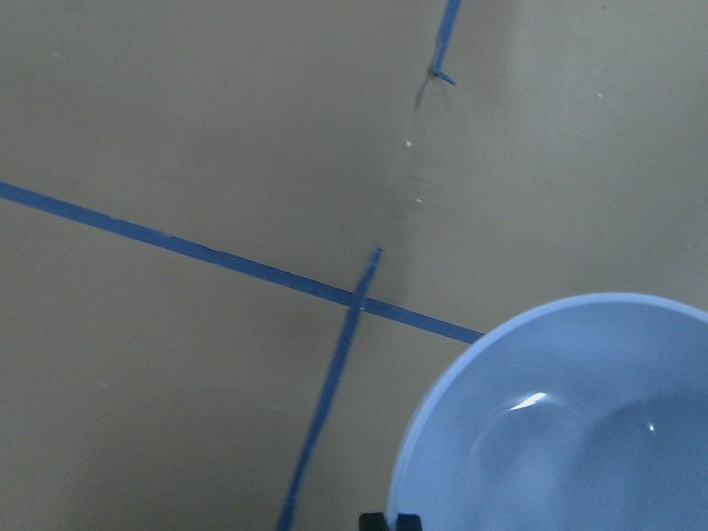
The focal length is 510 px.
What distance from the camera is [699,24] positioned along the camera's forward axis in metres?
0.410

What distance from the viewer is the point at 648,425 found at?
20.5cm

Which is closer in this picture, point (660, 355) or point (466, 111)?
point (660, 355)

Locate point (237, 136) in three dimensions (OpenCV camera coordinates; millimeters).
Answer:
(-78, -88, 345)

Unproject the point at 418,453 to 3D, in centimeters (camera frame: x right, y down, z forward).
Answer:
(2.4, 7.0, 19.3)

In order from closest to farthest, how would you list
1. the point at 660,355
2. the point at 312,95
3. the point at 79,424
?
the point at 660,355
the point at 79,424
the point at 312,95

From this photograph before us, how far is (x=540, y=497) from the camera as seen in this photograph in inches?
8.15

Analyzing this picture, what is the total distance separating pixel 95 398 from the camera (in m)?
0.319

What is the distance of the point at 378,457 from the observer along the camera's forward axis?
0.346 meters

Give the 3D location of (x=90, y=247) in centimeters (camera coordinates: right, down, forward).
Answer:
(-16.7, -1.3, 32.5)

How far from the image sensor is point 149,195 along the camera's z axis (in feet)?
1.093

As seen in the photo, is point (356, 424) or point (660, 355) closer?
point (660, 355)

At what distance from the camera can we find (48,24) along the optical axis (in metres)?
0.330

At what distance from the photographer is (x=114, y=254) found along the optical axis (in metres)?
0.327

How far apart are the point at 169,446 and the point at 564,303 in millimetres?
257

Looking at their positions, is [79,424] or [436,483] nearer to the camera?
[436,483]

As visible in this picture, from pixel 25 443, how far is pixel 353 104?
0.302 m

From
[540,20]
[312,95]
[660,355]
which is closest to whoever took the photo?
[660,355]

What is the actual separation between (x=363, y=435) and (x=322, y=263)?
0.119m

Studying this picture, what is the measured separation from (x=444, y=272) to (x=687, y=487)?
7.71 inches

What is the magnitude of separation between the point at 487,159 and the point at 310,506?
269mm

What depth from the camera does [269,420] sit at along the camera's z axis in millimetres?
336

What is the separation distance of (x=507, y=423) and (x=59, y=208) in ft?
0.958
